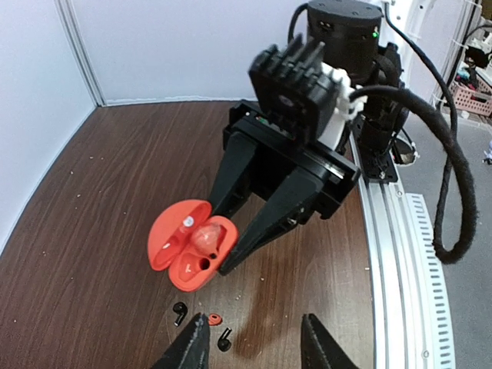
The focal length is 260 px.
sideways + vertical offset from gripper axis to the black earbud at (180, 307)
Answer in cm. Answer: Move the gripper 9.8 centimetres left and 17.8 centimetres down.
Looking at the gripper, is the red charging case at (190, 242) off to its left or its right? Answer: Confirmed: left.
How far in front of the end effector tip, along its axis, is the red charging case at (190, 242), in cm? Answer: 5.5 centimetres more.
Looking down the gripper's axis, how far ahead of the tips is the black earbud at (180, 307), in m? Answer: Roughly 0.154 metres ahead of the tips.
